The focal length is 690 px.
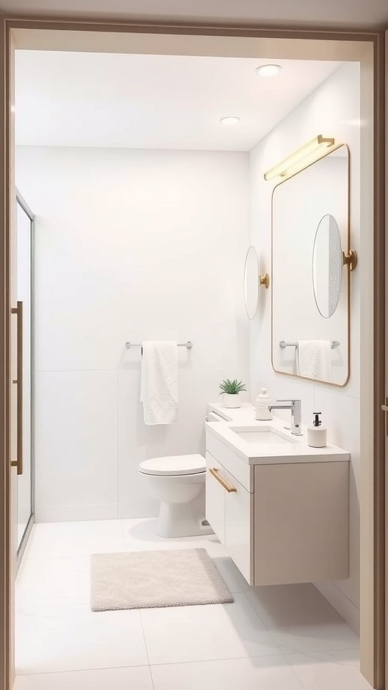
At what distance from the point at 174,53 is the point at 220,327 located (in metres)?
2.47

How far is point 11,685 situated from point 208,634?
840mm

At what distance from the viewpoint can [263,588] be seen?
3312mm

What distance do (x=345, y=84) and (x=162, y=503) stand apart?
8.40ft

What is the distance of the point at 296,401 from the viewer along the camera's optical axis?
329 cm

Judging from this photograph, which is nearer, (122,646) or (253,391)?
(122,646)

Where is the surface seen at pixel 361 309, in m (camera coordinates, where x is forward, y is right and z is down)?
(2.47, 0.60, -0.13)

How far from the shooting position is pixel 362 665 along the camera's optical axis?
2.50m

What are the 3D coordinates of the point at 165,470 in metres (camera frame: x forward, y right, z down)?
(3.96, -0.17, 0.73)

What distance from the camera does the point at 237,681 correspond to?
2.44 metres

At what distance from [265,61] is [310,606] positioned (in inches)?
97.0

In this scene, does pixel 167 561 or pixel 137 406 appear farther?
pixel 137 406

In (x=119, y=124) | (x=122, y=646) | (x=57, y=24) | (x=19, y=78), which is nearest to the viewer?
(x=57, y=24)

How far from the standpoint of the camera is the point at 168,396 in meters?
4.48

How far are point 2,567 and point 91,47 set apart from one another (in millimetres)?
1760

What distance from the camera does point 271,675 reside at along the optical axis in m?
2.49

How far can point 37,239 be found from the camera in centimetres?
444

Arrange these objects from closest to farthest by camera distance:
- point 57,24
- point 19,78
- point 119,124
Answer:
point 57,24, point 19,78, point 119,124

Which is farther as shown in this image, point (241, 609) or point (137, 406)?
point (137, 406)

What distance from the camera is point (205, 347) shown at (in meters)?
4.65

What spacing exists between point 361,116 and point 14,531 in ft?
6.23

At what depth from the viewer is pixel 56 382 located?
4.48 m

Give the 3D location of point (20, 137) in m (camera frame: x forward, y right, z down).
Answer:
(4.22, -1.07, -1.28)
